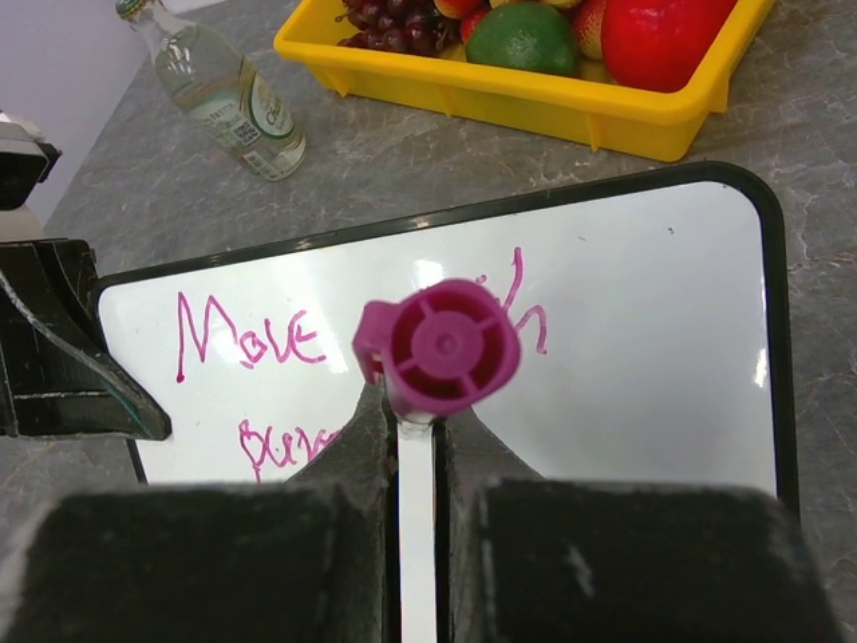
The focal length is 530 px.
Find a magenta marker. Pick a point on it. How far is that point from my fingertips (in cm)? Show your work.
Where the fingertips would meet: at (418, 386), depth: about 14.9 cm
Magenta marker: at (445, 347), depth: about 6.5 cm
Forward = object depth - fingertip depth = 6.5 - 14.9 = -8.4 cm
Right of the fingertips: about 0.5 cm
Down from the fingertips: about -1.5 cm
Straight-line distance = sqrt(forward^2 + right^2 + down^2) = sqrt((-8.4)^2 + 0.5^2 + (-1.5)^2) = 8.5 cm
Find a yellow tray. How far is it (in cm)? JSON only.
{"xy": [596, 113], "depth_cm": 29.6}
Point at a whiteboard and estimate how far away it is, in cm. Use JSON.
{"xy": [632, 280], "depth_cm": 16.4}
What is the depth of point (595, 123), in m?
0.314
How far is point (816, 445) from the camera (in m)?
0.233
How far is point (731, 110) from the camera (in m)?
0.317
